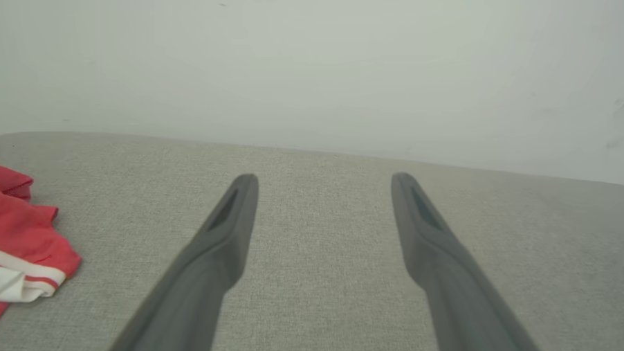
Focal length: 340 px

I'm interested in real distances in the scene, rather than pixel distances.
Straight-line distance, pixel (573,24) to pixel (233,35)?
60.9 cm

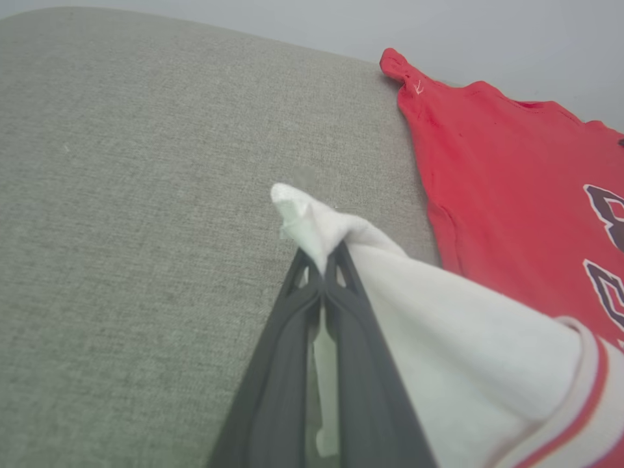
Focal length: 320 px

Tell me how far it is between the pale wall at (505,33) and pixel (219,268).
55.0 cm

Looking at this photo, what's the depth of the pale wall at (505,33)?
44.1 cm

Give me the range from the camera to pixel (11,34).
25.8 cm

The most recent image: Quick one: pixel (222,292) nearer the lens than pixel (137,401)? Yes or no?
no

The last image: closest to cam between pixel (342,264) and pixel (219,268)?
pixel (342,264)

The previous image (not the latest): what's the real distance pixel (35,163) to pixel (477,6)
66.4 cm

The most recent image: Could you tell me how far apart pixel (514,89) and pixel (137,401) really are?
63.8 cm

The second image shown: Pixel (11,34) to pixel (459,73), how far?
55.6 cm

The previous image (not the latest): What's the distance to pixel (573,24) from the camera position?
56.2 cm

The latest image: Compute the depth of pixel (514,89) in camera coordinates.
50.2 cm

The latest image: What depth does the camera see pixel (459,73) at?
49.4 cm

